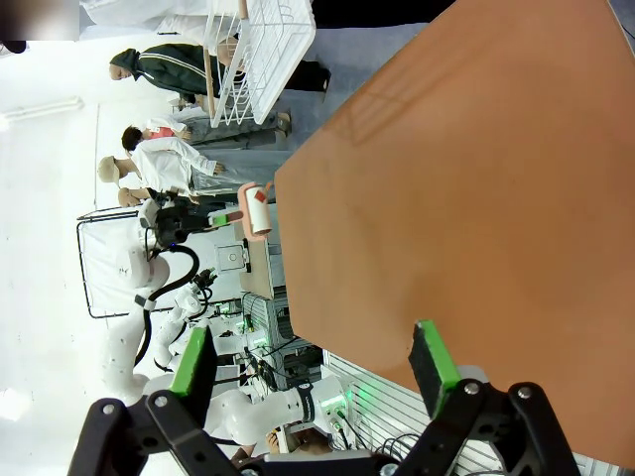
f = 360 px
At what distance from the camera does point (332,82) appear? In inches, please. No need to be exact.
approx. 96 inches
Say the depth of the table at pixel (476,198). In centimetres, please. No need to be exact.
approx. 45 centimetres
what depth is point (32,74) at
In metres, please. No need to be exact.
approx. 2.33 metres
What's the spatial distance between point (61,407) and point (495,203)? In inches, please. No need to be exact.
approx. 142 inches
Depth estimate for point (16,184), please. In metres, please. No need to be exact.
approx. 2.50 metres
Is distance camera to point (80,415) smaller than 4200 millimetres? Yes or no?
yes
